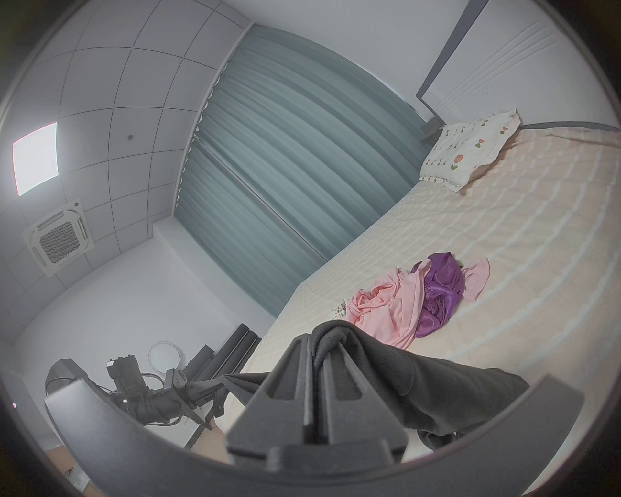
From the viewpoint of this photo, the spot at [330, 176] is 1.55 metres away.
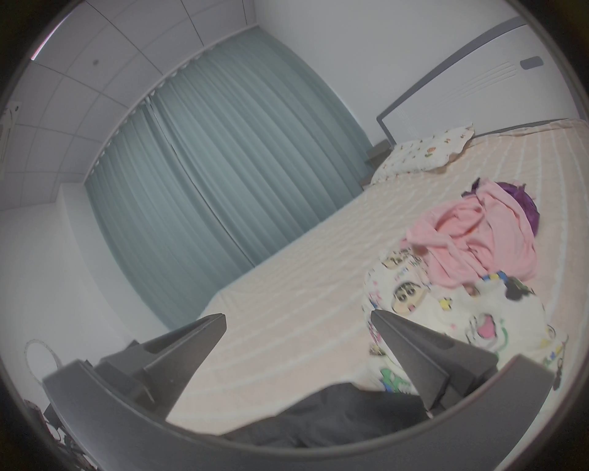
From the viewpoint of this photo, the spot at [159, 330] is 1.49 metres away.
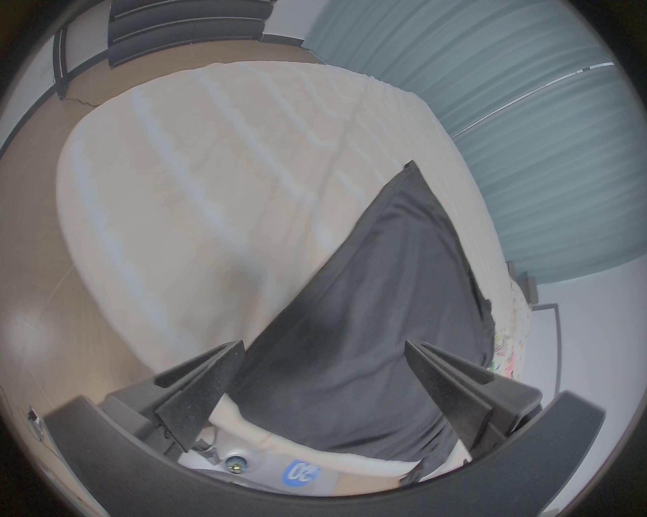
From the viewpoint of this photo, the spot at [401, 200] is 0.24 metres away.
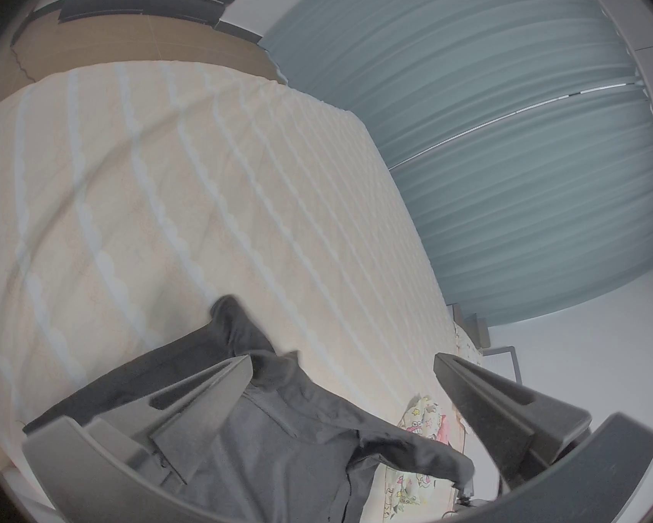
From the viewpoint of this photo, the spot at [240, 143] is 0.29 metres away.
